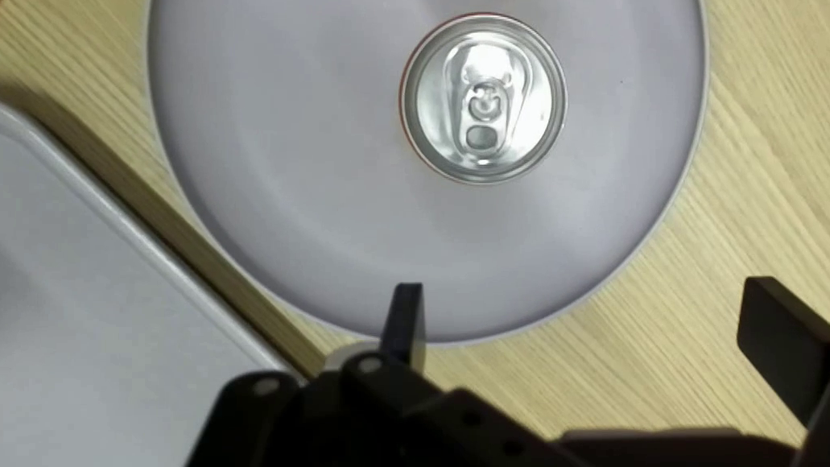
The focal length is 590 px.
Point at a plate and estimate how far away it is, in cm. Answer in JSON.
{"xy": [286, 32], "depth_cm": 28.3}
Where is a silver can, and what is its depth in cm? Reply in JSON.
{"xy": [483, 92], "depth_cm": 19.4}
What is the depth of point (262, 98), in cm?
29.0
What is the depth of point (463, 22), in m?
0.190
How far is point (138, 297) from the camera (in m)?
0.314
